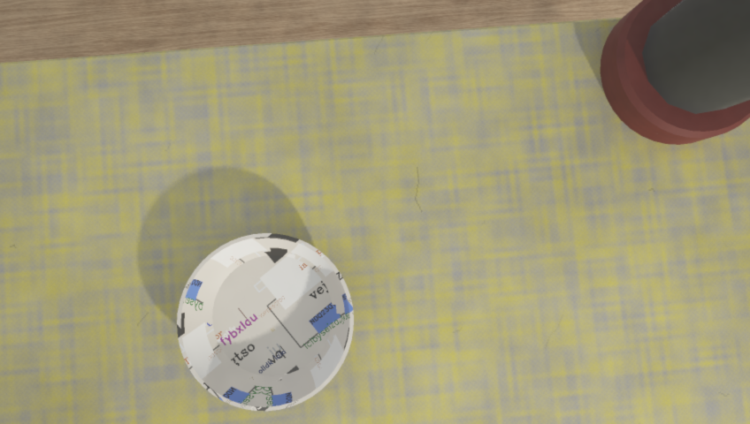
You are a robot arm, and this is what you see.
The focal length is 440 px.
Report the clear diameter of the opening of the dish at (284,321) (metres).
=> 0.087
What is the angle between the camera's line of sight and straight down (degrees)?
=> 4
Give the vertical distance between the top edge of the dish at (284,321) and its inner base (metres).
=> 0.018
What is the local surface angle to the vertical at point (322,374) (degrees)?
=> 24
